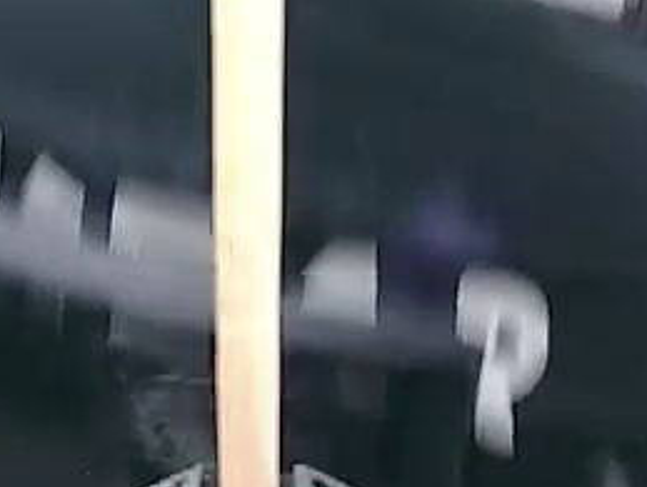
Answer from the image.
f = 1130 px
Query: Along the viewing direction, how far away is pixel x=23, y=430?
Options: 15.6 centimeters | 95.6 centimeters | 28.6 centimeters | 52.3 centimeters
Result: 52.3 centimeters
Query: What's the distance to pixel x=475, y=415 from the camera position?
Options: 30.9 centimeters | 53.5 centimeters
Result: 53.5 centimeters
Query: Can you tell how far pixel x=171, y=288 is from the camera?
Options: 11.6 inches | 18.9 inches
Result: 18.9 inches
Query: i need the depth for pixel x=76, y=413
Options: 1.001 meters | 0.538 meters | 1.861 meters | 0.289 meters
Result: 0.538 meters
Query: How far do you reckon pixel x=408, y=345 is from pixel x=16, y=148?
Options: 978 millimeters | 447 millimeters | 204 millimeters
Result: 204 millimeters
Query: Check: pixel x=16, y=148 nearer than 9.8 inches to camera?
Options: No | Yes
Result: No
